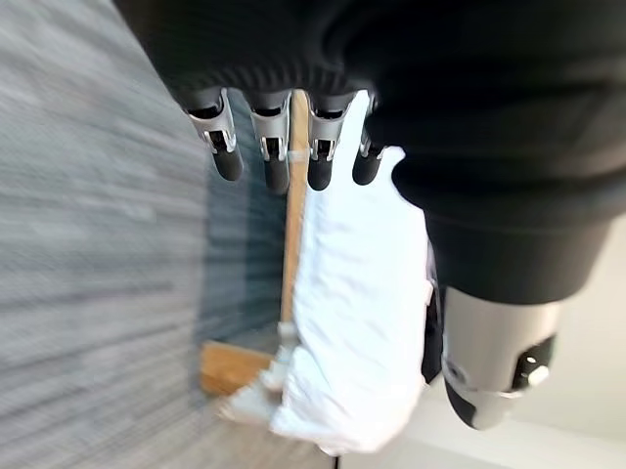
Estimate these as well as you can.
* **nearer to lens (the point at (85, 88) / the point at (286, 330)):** the point at (85, 88)
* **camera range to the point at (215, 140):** 5.4 inches
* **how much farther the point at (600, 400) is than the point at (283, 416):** 36.4 inches
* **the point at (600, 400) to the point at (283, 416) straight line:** 75.0 inches
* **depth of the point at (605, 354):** 64.5 inches
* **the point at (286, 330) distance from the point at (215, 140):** 26.7 inches
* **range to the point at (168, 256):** 30.1 inches
